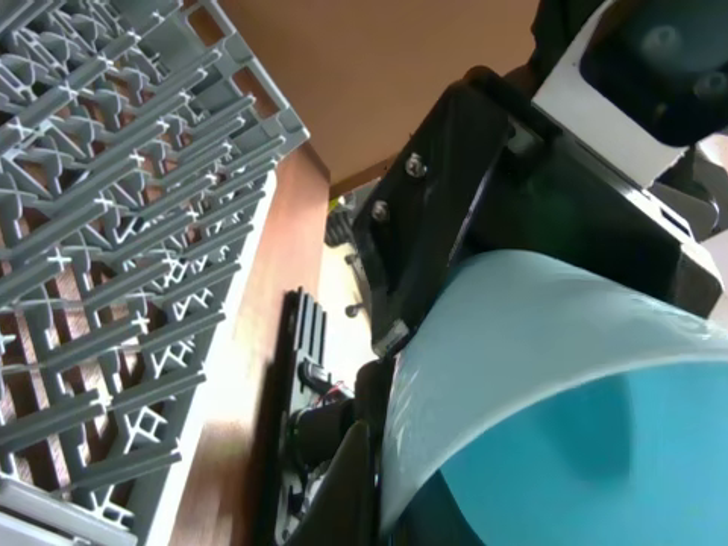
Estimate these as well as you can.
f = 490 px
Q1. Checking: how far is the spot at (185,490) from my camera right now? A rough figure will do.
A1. 38 cm or so.

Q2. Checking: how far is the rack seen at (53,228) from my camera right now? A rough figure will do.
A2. 31 cm or so.

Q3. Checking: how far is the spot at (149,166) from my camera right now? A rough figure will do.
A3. 49 cm or so.

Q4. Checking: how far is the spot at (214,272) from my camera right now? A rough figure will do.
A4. 40 cm or so.

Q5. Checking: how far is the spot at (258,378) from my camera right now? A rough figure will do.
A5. 52 cm or so.

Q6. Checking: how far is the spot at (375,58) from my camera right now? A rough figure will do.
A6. 77 cm or so.

